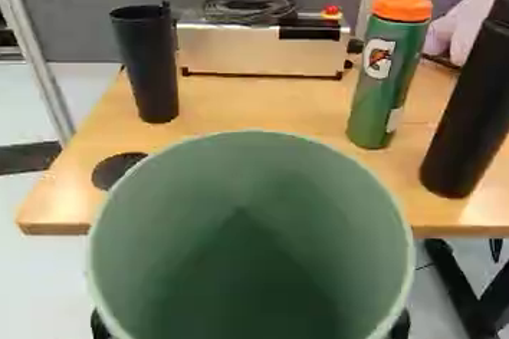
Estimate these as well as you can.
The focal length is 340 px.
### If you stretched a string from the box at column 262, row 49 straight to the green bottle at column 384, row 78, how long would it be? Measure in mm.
Around 322 mm.

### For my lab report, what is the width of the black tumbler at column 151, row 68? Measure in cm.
About 8.2 cm across.

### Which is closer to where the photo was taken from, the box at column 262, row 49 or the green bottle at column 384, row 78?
The nearer one is the green bottle.

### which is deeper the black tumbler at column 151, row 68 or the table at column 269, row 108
Looks like the table.

